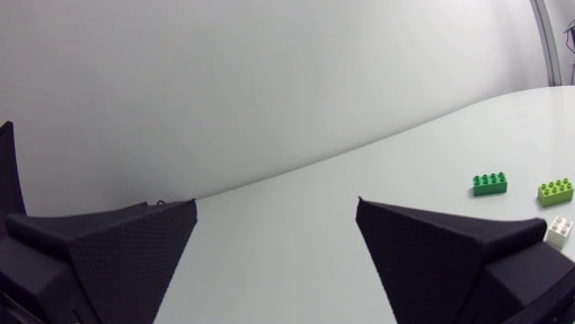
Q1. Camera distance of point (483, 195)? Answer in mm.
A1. 327 mm.

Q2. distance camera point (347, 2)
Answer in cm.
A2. 67.1 cm.

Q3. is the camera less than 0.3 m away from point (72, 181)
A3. No.

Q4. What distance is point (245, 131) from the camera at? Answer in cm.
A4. 76.8 cm.

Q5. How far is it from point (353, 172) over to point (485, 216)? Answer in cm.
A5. 37.2 cm.

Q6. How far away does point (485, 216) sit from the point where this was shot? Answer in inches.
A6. 11.3 in.

